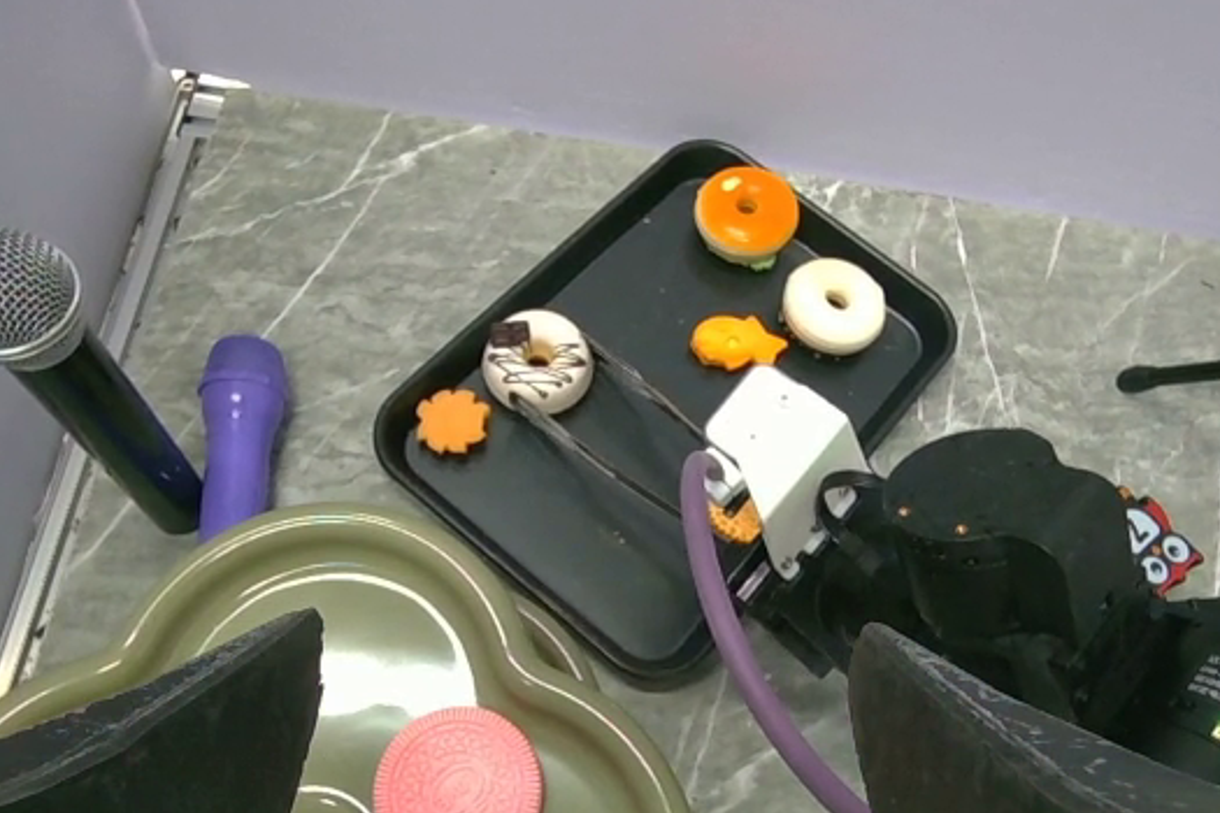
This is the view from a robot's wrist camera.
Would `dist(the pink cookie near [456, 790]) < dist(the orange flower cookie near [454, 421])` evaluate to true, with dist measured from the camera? yes
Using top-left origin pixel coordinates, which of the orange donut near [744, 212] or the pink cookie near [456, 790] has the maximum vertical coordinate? the pink cookie
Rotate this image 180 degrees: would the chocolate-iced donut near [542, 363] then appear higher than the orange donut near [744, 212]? yes
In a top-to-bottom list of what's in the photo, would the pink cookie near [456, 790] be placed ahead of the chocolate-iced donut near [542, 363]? no
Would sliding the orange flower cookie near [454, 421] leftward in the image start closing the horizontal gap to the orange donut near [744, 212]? no
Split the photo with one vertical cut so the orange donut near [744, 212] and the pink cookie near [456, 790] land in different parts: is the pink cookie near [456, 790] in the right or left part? left
